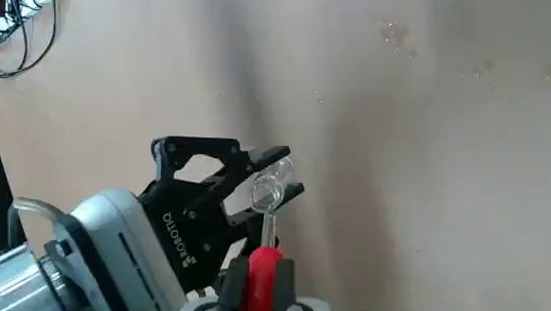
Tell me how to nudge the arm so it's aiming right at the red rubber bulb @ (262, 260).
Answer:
For the TCP to aim directly at the red rubber bulb @ (262, 260), the required in-plane correction is 0.0 cm left and 0.9 cm up.
